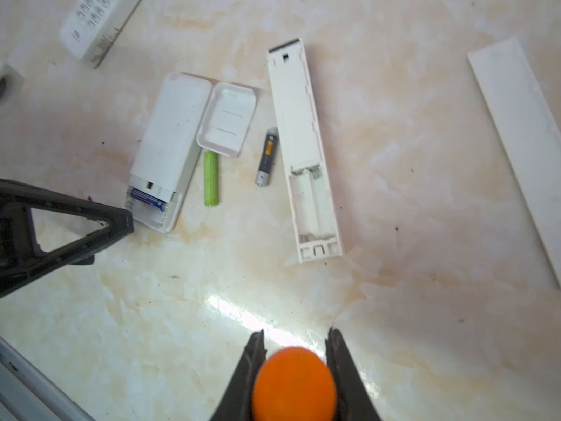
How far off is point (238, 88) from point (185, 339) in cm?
20.2

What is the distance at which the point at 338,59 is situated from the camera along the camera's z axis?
0.19 metres

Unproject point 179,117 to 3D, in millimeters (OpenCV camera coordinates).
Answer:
(-87, -76, 209)

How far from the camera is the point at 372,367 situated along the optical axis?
0.508 feet

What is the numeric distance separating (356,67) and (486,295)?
0.567 feet

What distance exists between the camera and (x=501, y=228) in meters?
0.14

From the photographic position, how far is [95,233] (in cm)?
18.4

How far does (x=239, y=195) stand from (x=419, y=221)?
0.14 m

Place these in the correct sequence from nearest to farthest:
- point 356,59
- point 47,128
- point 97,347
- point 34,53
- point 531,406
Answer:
point 531,406
point 356,59
point 97,347
point 47,128
point 34,53

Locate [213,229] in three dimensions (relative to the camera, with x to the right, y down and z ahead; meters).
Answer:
(-0.057, 0.015, 0.205)

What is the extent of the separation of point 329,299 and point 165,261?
0.480ft

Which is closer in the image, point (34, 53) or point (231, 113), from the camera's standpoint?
point (231, 113)

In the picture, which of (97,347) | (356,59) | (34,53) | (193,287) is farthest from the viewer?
(34,53)

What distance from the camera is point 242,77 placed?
0.21 m

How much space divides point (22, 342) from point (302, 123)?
13.90 inches

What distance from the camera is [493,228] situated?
0.14m

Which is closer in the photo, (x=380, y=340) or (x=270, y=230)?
(x=380, y=340)

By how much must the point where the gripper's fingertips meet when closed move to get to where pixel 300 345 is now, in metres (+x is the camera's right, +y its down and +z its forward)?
(0.011, 0.041, 0.077)

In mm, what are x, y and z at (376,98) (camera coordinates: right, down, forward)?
(72, -79, 173)

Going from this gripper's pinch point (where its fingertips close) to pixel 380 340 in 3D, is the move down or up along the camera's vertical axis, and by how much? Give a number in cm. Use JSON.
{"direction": "down", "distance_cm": 3.1}

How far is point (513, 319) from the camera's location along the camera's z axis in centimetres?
13.3

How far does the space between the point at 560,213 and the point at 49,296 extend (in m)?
0.43

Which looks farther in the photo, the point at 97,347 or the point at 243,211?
the point at 97,347

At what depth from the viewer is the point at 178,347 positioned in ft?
0.66

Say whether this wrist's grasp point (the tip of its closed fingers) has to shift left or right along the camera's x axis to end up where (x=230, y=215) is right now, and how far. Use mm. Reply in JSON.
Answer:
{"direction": "left", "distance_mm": 46}

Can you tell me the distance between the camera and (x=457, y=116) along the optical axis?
0.508 feet

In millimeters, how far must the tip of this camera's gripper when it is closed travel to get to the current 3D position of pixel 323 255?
66
